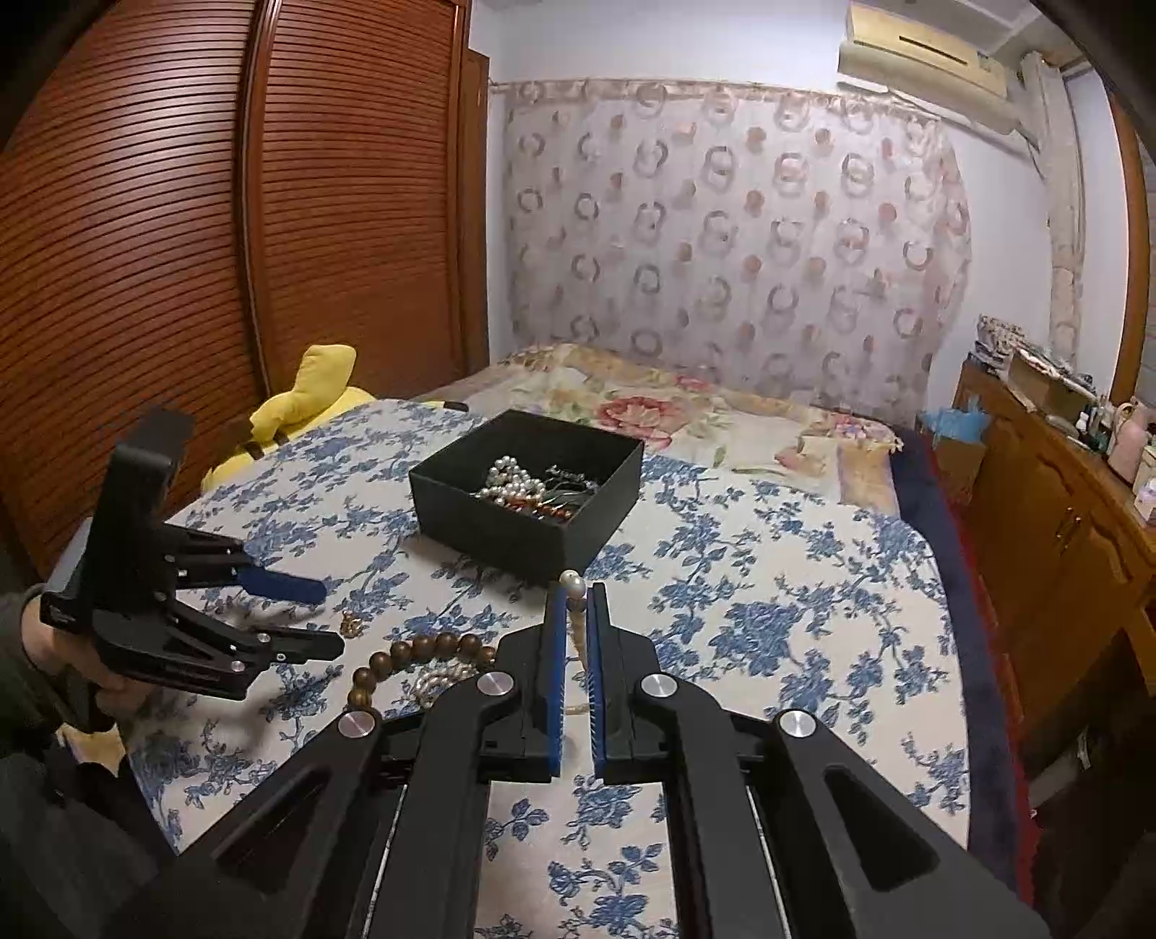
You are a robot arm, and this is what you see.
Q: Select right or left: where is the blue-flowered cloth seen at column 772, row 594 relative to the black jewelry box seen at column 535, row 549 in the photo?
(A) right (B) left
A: (A) right
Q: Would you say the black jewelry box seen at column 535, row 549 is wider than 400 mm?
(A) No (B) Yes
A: (A) No
